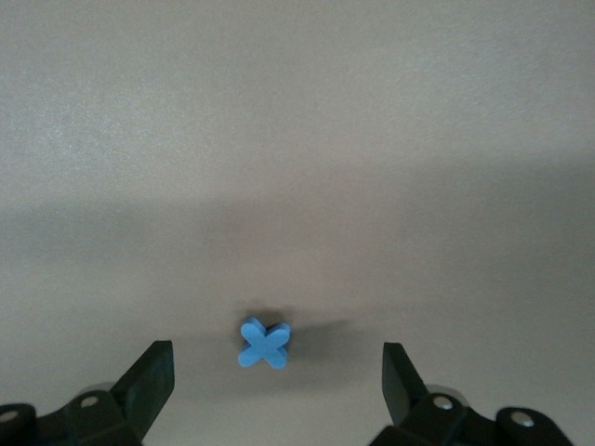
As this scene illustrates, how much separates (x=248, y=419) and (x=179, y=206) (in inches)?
4.74

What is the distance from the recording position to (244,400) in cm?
19.3

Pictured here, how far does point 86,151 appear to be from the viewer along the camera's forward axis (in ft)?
0.558

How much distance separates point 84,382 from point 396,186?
0.194 metres

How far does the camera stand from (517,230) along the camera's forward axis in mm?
171

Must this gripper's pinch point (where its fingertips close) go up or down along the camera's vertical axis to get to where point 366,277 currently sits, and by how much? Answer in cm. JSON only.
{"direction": "up", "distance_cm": 3.7}

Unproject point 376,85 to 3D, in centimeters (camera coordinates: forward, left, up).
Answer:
(16.1, -3.4, 6.4)

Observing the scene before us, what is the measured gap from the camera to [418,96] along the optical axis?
0.161 meters

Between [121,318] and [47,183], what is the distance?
76 millimetres

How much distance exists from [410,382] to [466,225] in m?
0.086

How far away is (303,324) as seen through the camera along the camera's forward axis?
0.601ft

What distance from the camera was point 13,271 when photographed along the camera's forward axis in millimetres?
183

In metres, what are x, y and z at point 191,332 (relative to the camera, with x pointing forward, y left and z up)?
(0.186, 0.056, -0.054)

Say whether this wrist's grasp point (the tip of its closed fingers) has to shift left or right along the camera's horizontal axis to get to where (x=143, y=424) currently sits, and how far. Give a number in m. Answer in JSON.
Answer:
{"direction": "left", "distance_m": 0.044}

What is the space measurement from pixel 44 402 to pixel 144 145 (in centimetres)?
15.4

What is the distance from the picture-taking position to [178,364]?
190mm

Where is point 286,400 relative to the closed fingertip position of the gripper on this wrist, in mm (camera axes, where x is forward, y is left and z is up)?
(27, -3, -30)

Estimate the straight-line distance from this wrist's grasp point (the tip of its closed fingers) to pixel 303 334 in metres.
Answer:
0.024

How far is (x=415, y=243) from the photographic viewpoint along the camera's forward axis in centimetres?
17.4

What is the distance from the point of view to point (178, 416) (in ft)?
0.643

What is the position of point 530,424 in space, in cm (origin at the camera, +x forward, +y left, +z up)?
(9.3, -6.0, -5.1)

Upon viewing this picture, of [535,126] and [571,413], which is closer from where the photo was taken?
[535,126]

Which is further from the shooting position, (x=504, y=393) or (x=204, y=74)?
(x=504, y=393)

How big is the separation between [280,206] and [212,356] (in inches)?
3.43
